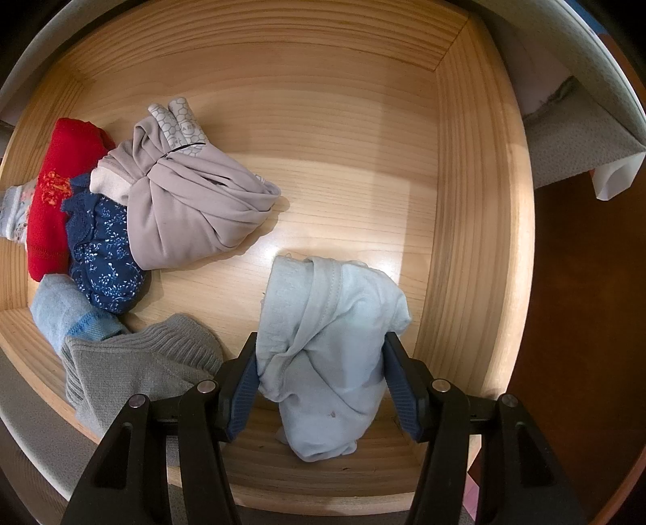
camera to point x=382, y=160 longer than camera to point x=205, y=214?
A) No B) Yes
B
camera to point x=226, y=406 longer than camera to point x=410, y=123?
A) No B) Yes
A
camera to point x=246, y=326 longer than camera to point x=489, y=246?
A) No B) Yes
B
How far off is point x=273, y=425 from whoever took this picture?
A) 0.145 m B) 0.638 m C) 0.389 m D) 0.238 m
A
how far between point x=226, y=406 and point x=205, y=214
A) 0.071 m B) 0.101 m C) 0.201 m D) 0.142 m
B
I'd like to know the distance between point x=410, y=123 and point x=382, y=160.
A) 0.096 m B) 0.048 m
B
I'd like to know the distance between point x=489, y=246 and point x=246, y=326.
A) 0.159 m B) 0.093 m
A
